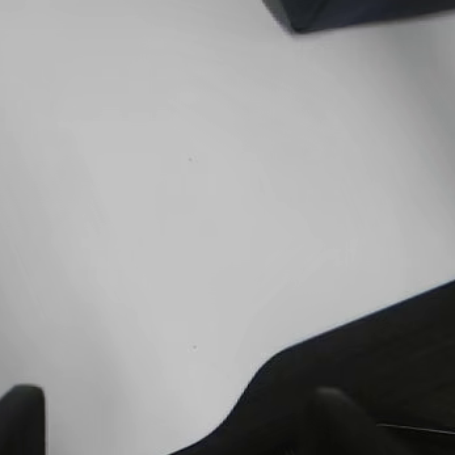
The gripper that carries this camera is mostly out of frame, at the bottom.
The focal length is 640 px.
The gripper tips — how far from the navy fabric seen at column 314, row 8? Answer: 29.5 centimeters
